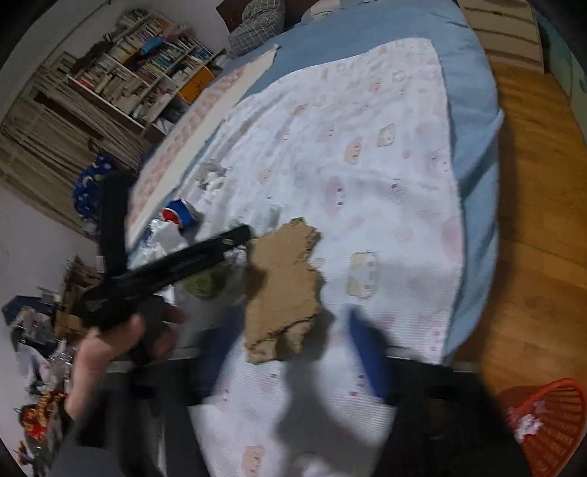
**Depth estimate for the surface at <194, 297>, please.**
Close to 8.8 inches.

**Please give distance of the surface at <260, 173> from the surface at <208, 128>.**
I'd say 20.9 inches.

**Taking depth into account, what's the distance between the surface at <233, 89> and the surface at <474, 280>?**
They're about 39.9 inches apart.

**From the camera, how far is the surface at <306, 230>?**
Close to 7.3 inches.

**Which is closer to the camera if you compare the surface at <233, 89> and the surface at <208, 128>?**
It's the surface at <208, 128>.

